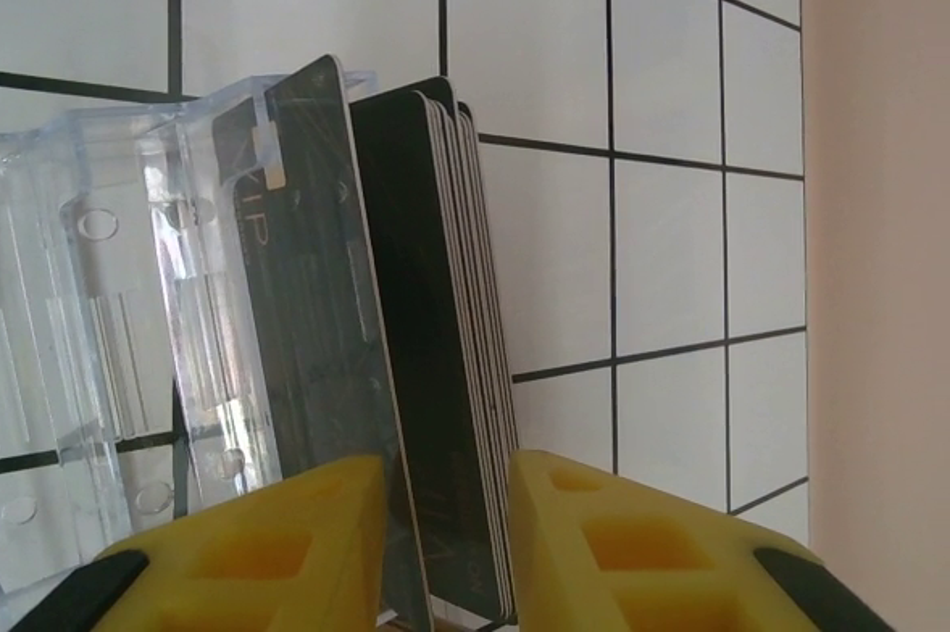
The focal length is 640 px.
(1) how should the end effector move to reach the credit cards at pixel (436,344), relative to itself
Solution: 0.2cm left; 1.6cm up; 1.4cm forward
